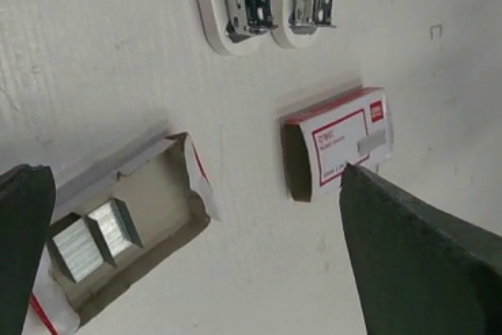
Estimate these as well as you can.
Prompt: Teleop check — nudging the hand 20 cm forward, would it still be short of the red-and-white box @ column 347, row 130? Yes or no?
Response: No.

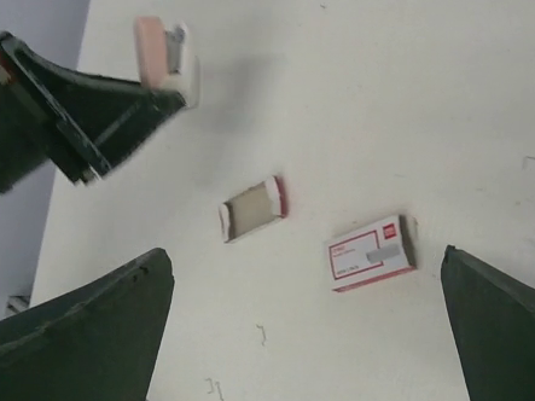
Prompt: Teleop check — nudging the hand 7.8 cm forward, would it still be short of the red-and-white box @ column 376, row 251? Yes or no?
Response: Yes.

